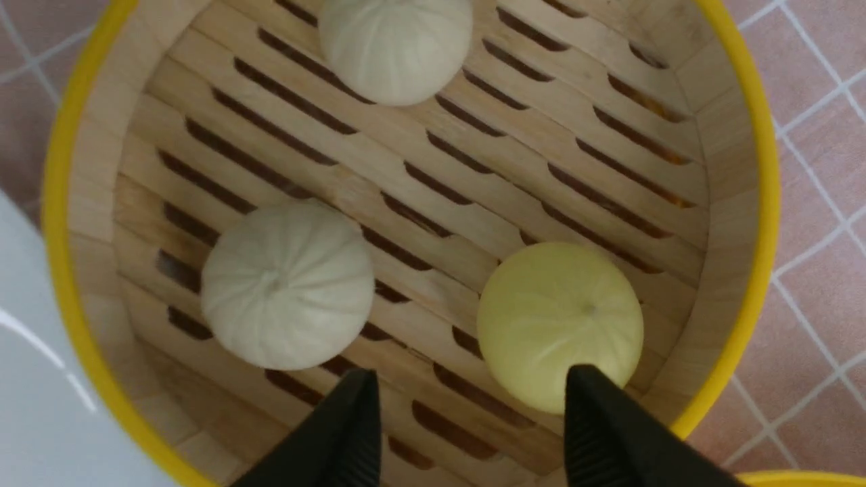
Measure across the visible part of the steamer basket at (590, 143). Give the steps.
Physical size ≈ 21.9 cm
Opposite edges: (47, 243), (774, 243)
Apparent size = 774 - 47 = 727 px
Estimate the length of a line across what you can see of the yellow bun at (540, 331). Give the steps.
Physical size ≈ 5.2 cm
Opposite edges: (484, 357), (632, 290)
Apparent size = sqrt((632 - 484)^2 + (357 - 290)^2) = 162 px
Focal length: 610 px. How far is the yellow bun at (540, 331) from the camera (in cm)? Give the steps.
Distance = focal length * physical size / apparent size = 610 * 5.2 / 162 = 19.6 cm
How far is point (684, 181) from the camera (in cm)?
22.9
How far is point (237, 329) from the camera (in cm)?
18.3
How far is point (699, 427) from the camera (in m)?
0.247
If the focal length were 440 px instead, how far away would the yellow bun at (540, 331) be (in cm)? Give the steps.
Distance = focal length * physical size / apparent size = 440 * 5.2 / 162 = 14.1 cm
